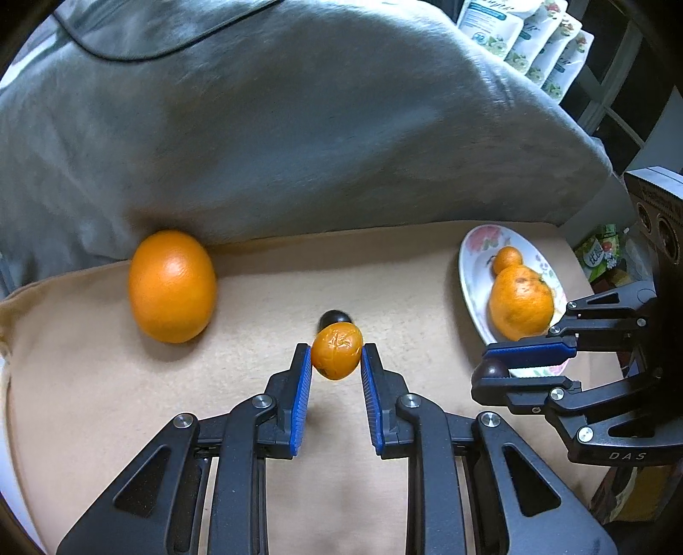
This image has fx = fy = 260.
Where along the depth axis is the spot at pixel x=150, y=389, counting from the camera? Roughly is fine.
About 14cm
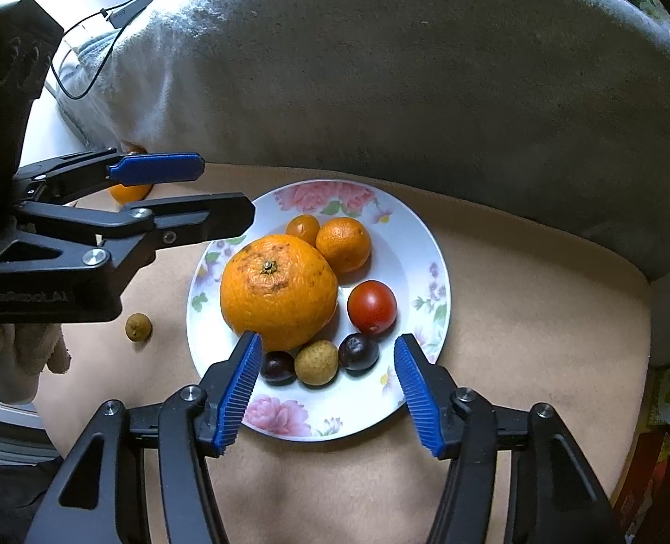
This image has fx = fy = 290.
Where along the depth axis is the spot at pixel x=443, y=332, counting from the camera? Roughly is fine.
About 15cm
